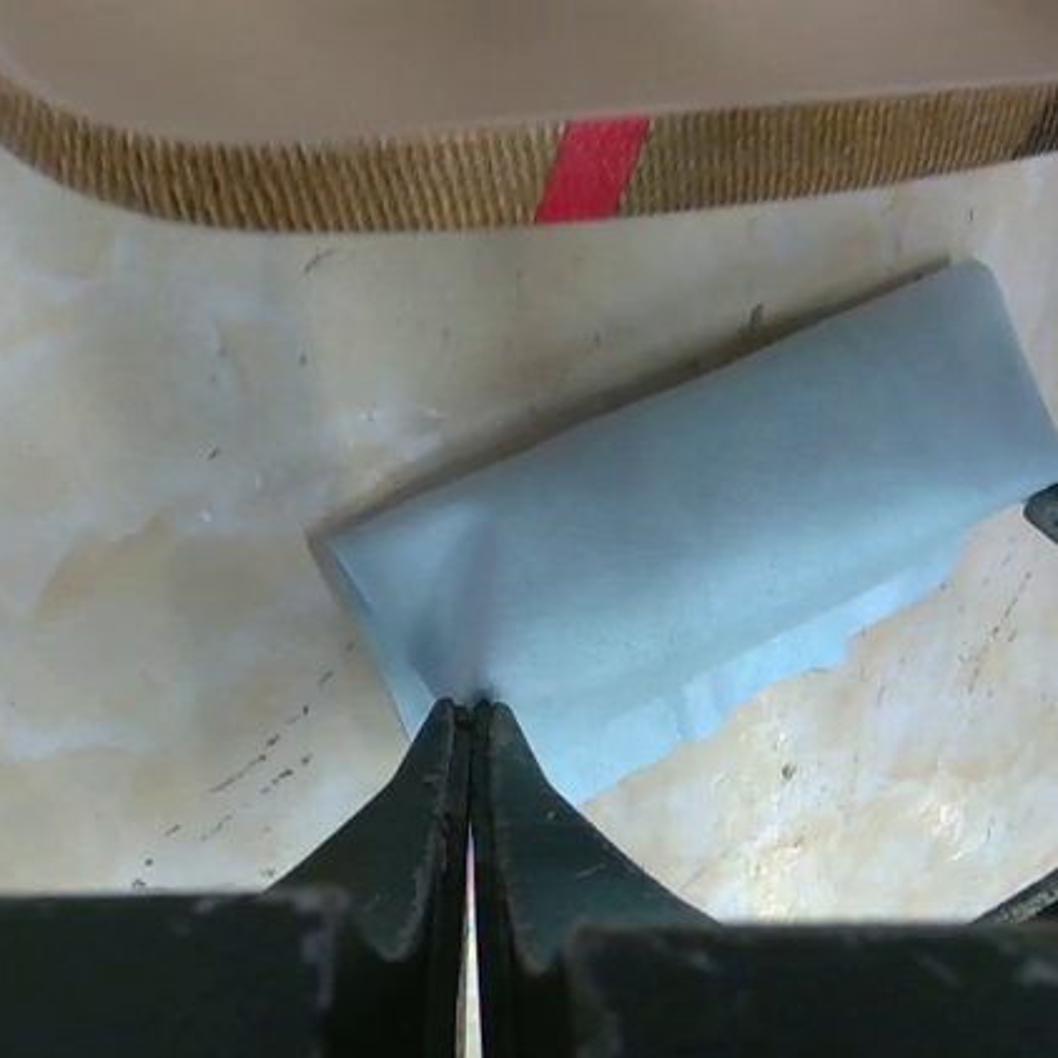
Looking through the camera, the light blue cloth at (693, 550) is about 154 mm away.
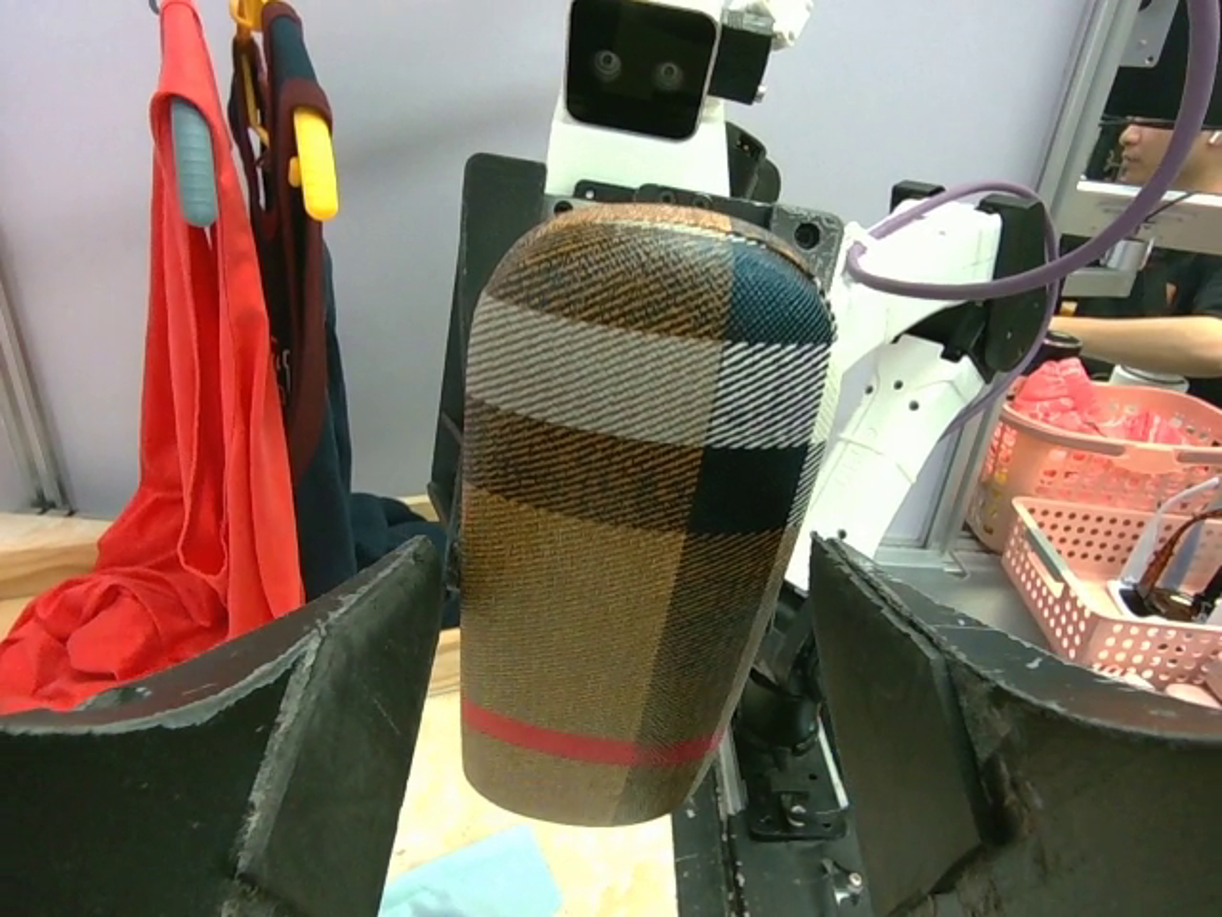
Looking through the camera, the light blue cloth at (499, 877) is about 468 mm away.
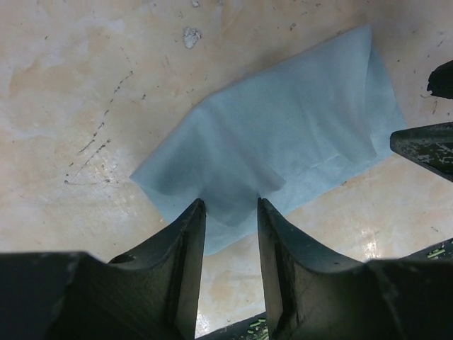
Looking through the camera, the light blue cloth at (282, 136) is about 143 mm away.
